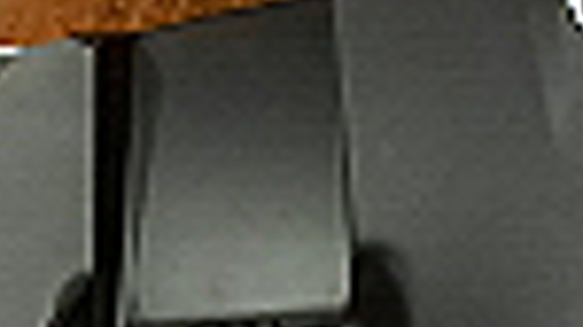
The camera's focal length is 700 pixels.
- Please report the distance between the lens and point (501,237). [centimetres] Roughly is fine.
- 41 centimeters or so.
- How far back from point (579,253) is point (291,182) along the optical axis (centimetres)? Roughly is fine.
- Approximately 9 centimeters.
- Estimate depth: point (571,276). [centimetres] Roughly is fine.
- Depth: 40 centimeters.
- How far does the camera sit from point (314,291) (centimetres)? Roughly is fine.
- 46 centimeters, roughly.
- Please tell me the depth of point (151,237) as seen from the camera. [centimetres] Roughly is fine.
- 51 centimeters or so.
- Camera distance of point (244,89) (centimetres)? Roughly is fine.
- Point (244,89) sits about 51 centimeters away.
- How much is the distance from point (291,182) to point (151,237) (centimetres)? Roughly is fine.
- Approximately 11 centimeters.
